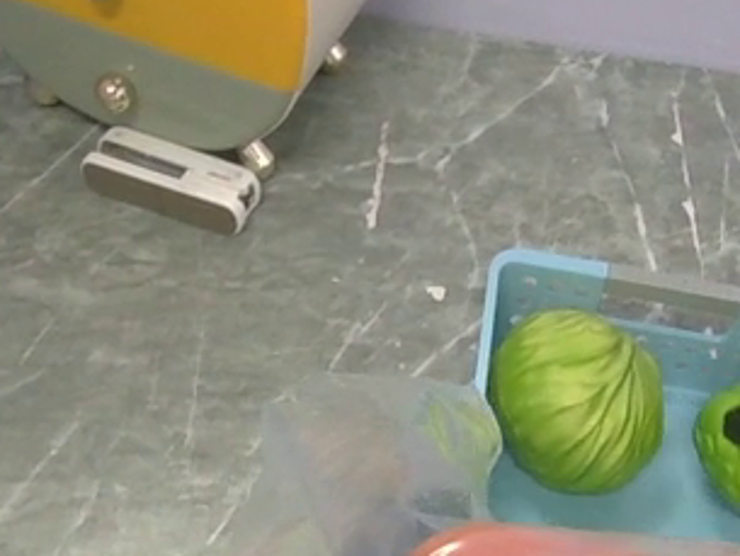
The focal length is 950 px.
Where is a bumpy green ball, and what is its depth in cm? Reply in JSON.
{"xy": [573, 384], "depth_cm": 46.7}
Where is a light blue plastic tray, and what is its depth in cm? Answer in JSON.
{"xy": [714, 336], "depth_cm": 54.1}
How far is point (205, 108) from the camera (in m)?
0.567
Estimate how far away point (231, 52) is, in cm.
52.9
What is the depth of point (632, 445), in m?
0.480
